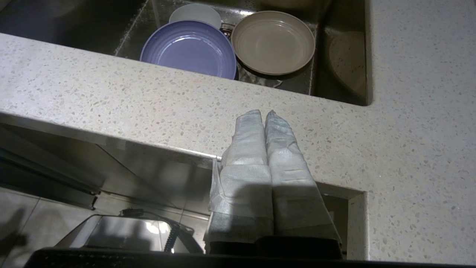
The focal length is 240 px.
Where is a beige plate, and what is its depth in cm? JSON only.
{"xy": [273, 42], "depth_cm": 58.5}
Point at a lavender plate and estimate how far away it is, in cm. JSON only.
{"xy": [189, 47], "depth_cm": 51.3}
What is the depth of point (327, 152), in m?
0.246
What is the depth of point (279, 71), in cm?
54.8
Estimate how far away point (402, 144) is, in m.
0.254
